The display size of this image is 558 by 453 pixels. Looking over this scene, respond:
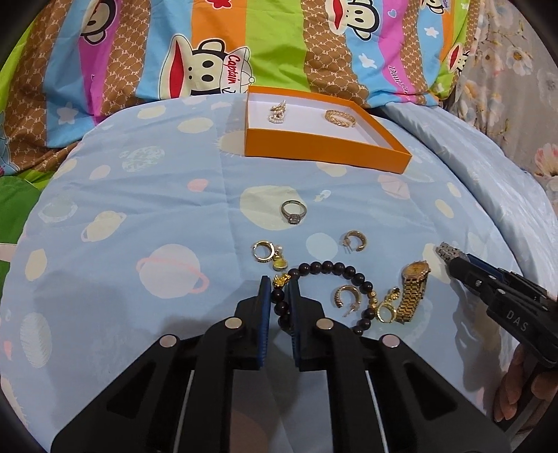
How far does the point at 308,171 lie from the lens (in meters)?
0.213

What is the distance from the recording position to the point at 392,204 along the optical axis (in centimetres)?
20.3

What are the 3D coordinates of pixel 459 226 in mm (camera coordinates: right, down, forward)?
(234, 0, 205)

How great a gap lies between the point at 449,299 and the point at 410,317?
0.060 metres

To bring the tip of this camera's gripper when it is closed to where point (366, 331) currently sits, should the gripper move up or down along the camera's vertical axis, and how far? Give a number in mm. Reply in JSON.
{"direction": "down", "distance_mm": 32}

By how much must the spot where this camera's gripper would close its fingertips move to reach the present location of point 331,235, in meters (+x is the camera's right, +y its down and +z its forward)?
(0.041, -0.028, 0.033)

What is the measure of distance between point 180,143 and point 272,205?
0.143 meters

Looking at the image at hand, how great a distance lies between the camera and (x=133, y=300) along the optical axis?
0.350 feet

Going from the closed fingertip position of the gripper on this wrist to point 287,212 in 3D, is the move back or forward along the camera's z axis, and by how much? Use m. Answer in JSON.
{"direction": "forward", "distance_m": 0.042}

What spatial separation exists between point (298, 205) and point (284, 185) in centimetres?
2.7

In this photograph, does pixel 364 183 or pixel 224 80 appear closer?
pixel 364 183

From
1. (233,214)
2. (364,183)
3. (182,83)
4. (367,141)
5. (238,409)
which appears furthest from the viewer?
(182,83)

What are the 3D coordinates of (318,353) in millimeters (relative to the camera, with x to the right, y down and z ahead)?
(14, 46, 67)

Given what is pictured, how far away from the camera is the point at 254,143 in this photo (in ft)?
0.668

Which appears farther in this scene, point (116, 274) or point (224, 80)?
point (224, 80)

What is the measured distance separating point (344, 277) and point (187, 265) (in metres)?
0.106

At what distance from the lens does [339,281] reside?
0.139 meters

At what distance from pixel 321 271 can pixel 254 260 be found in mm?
45

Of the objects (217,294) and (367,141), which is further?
(367,141)

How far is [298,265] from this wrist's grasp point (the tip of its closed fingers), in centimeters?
2.1

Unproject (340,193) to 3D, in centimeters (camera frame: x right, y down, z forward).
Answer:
(5.9, -3.2, 19.9)

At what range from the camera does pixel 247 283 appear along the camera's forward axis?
130 mm

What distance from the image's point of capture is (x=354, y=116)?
1.173ft

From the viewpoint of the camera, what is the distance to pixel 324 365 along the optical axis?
66 millimetres

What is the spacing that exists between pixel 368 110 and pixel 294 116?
27.9 centimetres

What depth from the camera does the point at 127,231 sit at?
137mm

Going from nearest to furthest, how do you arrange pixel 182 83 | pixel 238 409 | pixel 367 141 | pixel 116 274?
pixel 238 409 < pixel 116 274 < pixel 367 141 < pixel 182 83
